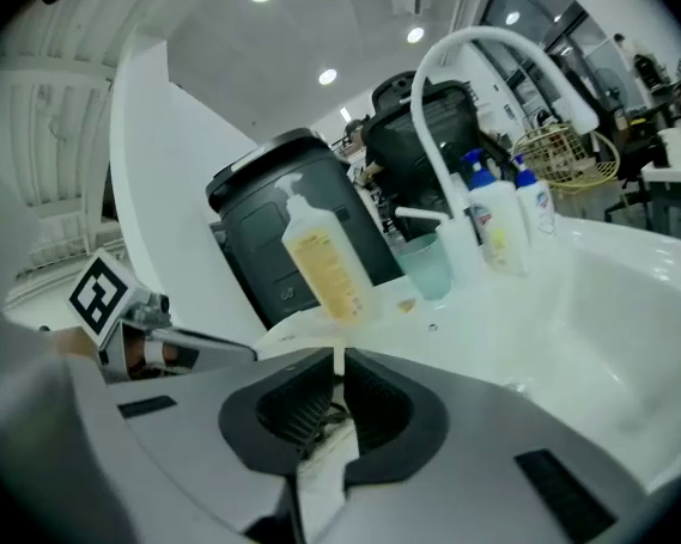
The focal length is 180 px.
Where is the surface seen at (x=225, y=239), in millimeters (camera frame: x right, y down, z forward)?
(-620, -167, 873)

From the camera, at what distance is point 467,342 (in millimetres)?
257

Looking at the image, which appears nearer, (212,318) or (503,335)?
(503,335)

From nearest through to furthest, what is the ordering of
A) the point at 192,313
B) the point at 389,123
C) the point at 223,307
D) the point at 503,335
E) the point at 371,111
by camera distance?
the point at 503,335, the point at 192,313, the point at 223,307, the point at 389,123, the point at 371,111

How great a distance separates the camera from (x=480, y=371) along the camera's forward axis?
244 millimetres

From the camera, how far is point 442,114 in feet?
1.695

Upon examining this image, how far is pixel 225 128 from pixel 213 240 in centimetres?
289.0

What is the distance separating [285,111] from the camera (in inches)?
159.51

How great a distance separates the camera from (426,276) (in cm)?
28.7

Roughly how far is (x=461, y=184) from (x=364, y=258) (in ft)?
1.699

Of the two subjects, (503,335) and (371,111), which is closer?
(503,335)

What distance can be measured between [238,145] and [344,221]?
9.466 ft

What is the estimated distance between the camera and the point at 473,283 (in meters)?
0.259

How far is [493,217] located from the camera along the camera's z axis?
0.206 meters

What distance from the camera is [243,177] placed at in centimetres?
51.9

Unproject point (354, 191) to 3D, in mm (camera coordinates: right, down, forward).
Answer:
(50, -280, 593)

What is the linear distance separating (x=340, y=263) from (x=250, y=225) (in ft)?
1.469

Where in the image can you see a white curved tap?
(475, 34)
